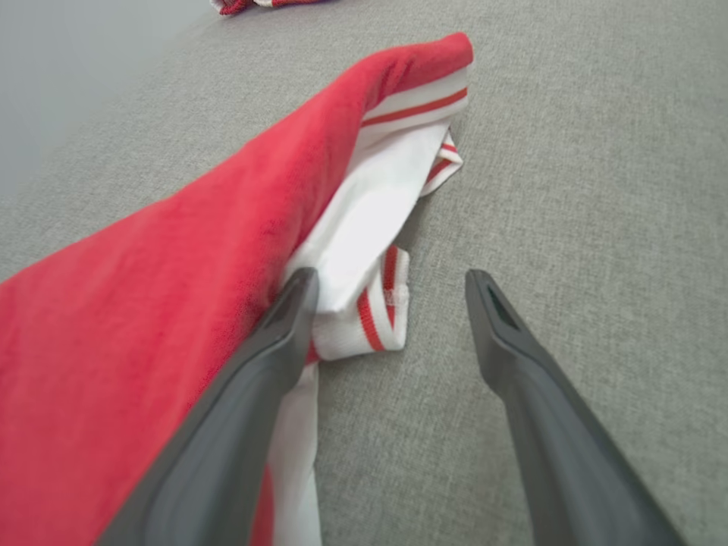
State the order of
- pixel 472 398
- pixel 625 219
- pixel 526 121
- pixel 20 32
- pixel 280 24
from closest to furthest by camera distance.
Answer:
pixel 472 398 < pixel 625 219 < pixel 526 121 < pixel 280 24 < pixel 20 32

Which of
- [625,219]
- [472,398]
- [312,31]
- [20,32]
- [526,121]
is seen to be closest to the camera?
[472,398]

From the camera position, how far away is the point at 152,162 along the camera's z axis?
204 mm

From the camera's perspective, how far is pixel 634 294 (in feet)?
0.39

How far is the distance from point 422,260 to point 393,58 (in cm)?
7.2

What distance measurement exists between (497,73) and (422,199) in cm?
9.7

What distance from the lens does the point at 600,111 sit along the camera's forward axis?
16.4 centimetres

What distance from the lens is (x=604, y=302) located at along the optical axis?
0.12 meters

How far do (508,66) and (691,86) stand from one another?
92 millimetres

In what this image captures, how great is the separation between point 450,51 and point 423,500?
0.15 metres

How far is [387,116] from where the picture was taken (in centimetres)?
13.4

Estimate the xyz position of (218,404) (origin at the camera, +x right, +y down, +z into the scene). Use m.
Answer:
(-0.026, 0.023, 0.067)

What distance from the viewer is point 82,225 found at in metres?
0.19

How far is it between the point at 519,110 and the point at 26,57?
0.62 meters

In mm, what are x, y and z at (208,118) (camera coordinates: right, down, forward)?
(-92, -92, 217)

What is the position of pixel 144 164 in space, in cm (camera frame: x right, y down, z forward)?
(-12.2, -6.0, 20.5)

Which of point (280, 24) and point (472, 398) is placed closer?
point (472, 398)

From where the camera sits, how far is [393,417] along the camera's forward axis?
0.356 feet

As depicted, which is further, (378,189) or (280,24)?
(280,24)

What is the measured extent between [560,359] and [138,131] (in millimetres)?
263

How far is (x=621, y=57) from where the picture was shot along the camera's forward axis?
184 mm

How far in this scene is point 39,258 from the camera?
18.0 cm

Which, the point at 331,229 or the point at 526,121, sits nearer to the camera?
the point at 331,229
